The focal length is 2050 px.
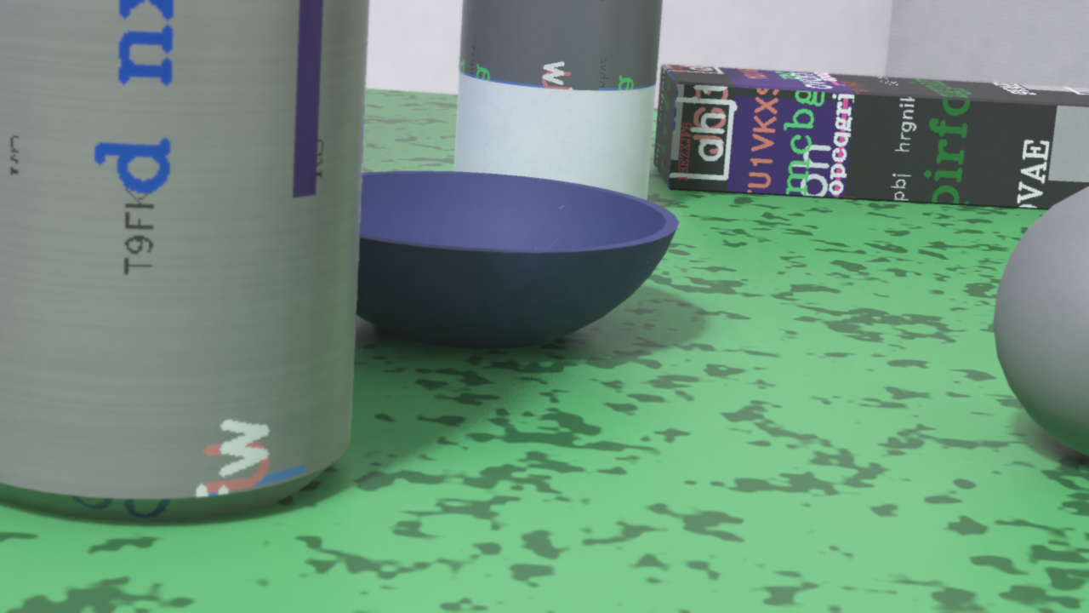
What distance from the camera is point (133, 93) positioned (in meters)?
0.32

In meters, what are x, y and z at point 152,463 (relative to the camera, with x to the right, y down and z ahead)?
(-0.063, 0.025, 0.333)

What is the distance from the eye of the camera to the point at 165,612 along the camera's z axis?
30.4 cm

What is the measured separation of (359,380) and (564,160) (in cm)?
18.5

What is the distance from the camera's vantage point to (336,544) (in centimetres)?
33.6

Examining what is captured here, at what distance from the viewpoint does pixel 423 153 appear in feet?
2.33

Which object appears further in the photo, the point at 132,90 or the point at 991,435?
the point at 991,435

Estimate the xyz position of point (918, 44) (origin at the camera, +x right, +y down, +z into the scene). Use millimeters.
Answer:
(825, -577, 4531)

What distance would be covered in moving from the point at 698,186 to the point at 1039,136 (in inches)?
4.47

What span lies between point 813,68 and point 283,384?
4212 mm

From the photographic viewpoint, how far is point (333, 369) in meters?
0.35

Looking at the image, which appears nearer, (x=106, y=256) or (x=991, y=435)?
(x=106, y=256)

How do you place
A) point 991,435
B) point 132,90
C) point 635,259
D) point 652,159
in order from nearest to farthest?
point 132,90 → point 991,435 → point 635,259 → point 652,159

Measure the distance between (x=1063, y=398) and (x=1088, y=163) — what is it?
1.006ft

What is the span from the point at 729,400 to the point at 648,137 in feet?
0.65

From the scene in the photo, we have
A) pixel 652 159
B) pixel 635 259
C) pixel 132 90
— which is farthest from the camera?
pixel 652 159

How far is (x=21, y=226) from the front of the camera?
1.067 ft

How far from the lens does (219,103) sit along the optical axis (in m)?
0.32

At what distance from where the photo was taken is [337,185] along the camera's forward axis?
0.34 meters

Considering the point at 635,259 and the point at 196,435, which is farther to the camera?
the point at 635,259

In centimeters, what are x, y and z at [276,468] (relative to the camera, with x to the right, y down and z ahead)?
(-4.5, 2.7, 34.4)

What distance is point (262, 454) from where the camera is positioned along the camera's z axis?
34.2 centimetres

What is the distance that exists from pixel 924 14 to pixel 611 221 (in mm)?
4135
